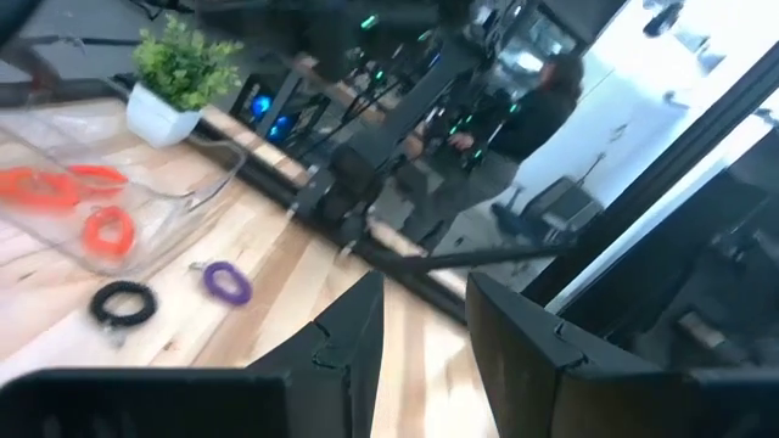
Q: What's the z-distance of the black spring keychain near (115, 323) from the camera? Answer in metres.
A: roughly 0.324 m
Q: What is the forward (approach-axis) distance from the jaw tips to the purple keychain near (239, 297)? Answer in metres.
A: roughly 0.282 m
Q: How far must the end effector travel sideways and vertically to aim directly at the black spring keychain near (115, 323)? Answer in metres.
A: left: 0.241 m, then down: 0.133 m
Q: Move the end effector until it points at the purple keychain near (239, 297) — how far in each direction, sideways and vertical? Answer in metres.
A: left: 0.180 m, then down: 0.169 m
